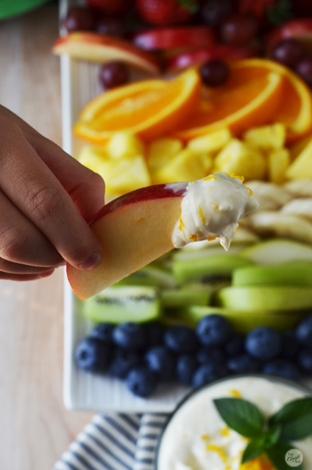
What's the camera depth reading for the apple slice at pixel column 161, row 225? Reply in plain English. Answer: 26.5 cm or so.
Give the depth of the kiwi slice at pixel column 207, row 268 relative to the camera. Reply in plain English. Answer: 39.3 cm.
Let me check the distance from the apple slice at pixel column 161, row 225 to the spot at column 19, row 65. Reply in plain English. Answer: It comes to 25.8 cm.
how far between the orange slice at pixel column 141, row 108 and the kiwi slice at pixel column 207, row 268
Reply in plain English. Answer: They're about 11.6 cm apart.
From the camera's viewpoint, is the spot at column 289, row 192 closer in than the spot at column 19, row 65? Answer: yes
